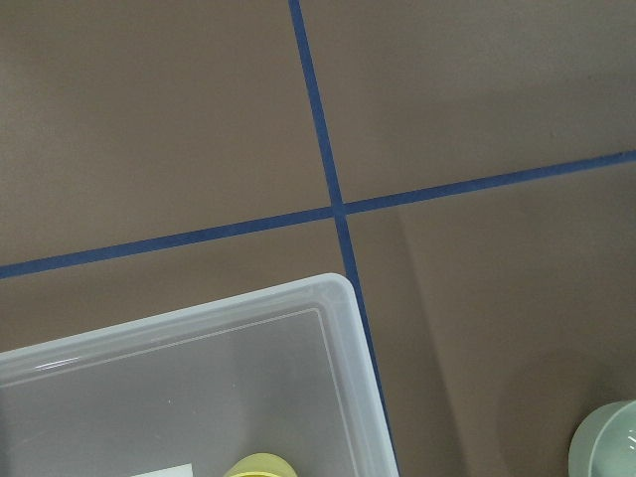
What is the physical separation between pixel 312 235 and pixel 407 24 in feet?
0.714

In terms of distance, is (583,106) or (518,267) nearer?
(518,267)

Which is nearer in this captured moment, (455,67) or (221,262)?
(221,262)

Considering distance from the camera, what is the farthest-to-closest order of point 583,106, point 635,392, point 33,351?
point 583,106, point 635,392, point 33,351

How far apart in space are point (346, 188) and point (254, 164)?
81 millimetres

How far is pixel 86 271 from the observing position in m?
0.370

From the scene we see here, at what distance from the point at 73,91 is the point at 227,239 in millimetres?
185

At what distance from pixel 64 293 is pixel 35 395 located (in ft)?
0.258

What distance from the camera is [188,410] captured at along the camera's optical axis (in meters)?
0.356

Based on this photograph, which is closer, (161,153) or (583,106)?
(161,153)

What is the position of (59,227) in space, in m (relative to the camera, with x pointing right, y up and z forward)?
(-0.210, 0.012, 0.375)

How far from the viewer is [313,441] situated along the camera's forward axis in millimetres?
358

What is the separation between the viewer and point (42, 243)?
1.218ft

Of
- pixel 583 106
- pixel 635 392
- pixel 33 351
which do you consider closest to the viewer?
pixel 33 351

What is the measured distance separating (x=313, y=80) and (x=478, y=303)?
0.787ft

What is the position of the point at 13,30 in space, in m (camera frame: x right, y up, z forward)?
(-0.267, 0.184, 0.401)

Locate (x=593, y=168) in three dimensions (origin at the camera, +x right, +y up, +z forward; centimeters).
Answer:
(24.7, 6.5, 41.5)

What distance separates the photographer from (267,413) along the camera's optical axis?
1.180 feet

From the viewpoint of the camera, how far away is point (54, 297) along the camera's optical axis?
365 mm

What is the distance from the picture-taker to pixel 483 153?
410 mm

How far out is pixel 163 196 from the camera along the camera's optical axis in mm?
385

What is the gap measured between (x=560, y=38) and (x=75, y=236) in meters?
0.470

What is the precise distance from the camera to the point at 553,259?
39.7cm
